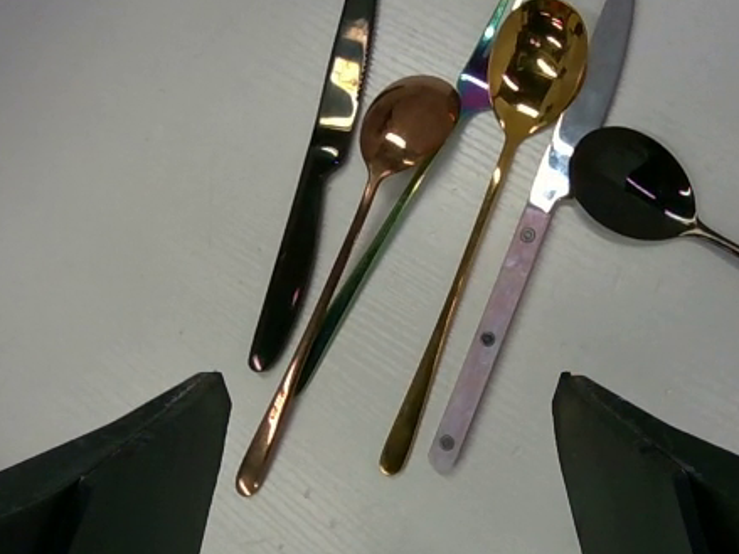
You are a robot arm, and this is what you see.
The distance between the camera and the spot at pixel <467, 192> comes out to 29 centimeters.
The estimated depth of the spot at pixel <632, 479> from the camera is 10 centimeters.
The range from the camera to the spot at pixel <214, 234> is 32 centimeters.
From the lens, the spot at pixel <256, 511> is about 30 centimeters away.
